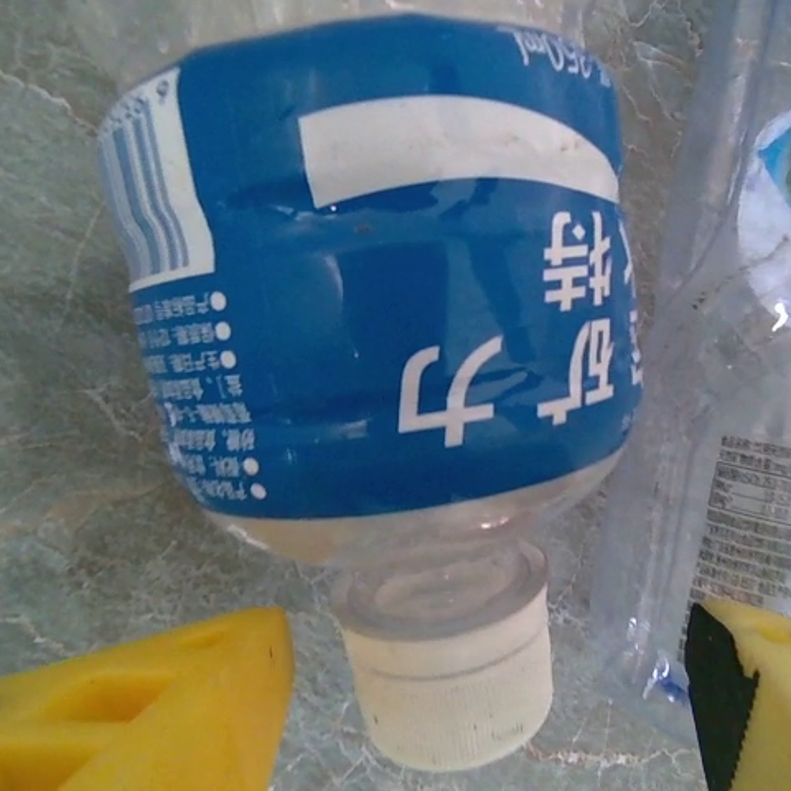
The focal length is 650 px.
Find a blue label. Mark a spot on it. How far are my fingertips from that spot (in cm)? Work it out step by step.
Where the fingertips would meet: pixel (484, 637), depth ≈ 9.4 cm
Blue label: pixel (369, 221), depth ≈ 5.7 cm
Ahead = object depth - fingertip depth = 5.7 - 9.4 = -3.7 cm
Right of the fingertips ≈ -1.1 cm
Down from the fingertips ≈ -5.0 cm
Distance = √(ahead² + right² + down²) = √((-3.7)² + (-1.1)² + (-5.0)²) = 6.3 cm
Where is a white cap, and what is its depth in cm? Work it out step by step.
Position in the image: (449, 704)
Opposite edges: (360, 702), (549, 664)
Apparent span = √((549 - 360)² + (702 - 664)²) = 193 px
Actual span ≈ 2.7 cm
Depth = focal length × actual span / apparent span = 650 × 2.7 / 193 = 9.1 cm
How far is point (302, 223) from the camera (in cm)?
5.7
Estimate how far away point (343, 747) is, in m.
0.13
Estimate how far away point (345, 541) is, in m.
0.07
